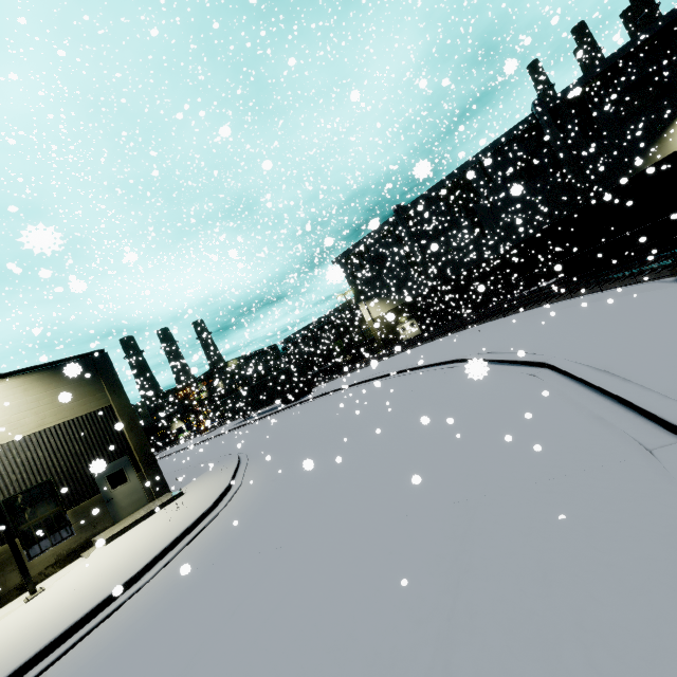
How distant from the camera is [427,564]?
14.6 feet

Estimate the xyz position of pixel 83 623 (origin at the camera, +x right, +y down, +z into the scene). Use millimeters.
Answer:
(-5504, 6142, 7293)

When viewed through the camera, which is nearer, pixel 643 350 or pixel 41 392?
pixel 643 350

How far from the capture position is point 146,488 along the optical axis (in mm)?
15977

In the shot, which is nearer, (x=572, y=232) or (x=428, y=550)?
(x=428, y=550)

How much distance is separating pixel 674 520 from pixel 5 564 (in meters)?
18.8

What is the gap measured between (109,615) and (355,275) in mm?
46696

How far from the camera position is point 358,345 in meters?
52.5

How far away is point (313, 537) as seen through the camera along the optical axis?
21.6 feet

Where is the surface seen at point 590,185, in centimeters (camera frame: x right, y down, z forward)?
(2450, -1485, 3288)

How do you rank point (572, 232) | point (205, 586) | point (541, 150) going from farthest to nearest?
point (541, 150) → point (572, 232) → point (205, 586)

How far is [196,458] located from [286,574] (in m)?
27.5

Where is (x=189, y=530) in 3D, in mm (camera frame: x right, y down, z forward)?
(-4463, 5765, 10164)

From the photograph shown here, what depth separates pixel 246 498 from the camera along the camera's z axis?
36.5ft

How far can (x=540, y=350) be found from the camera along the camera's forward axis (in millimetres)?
10836

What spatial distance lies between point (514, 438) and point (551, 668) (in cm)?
437

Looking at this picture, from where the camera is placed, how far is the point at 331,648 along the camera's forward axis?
3.86 meters

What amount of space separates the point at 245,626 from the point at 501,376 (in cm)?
954

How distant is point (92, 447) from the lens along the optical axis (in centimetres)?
1510

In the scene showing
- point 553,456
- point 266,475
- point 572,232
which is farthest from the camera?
point 572,232

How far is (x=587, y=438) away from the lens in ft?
18.1

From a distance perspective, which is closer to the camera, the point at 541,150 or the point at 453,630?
the point at 453,630

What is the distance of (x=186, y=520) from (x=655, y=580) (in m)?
11.6
